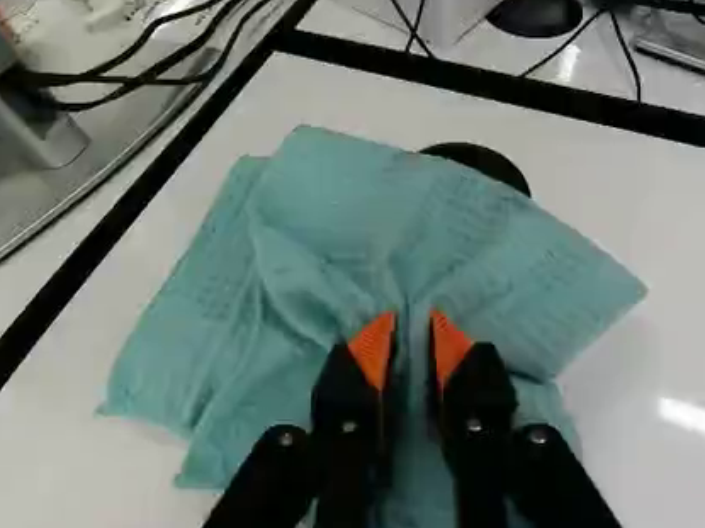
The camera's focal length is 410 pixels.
<question>Is it the point at <73, 277> or the point at <671, 379> that's farther from the camera?
(a) the point at <73, 277>
(b) the point at <671, 379></question>
<answer>a</answer>
<question>Guess how far the point at <109, 92> is from the lens.
(a) 15.1 inches
(b) 10.7 inches</question>
<answer>a</answer>
<question>Less than 9 inches between the lens and the point at <376, 433>?
(a) Yes
(b) No</question>
<answer>a</answer>
<question>How far does the camera sit from the point at <355, 513>?
(a) 4.0 inches
(b) 2.4 inches</question>
<answer>a</answer>
